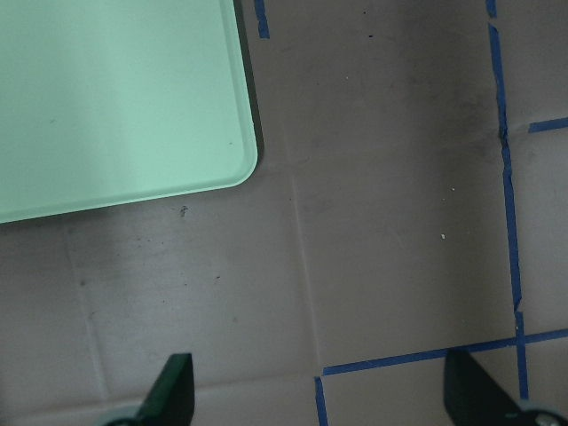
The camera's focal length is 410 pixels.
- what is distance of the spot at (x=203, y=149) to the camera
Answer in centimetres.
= 43.5
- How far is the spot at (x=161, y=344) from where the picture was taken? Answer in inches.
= 18.3
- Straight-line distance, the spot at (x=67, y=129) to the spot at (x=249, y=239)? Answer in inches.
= 8.7
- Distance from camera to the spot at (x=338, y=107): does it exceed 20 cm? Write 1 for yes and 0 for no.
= 1
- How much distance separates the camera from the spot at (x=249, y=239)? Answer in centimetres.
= 45.0
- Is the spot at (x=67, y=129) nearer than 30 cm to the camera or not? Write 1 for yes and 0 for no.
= 0
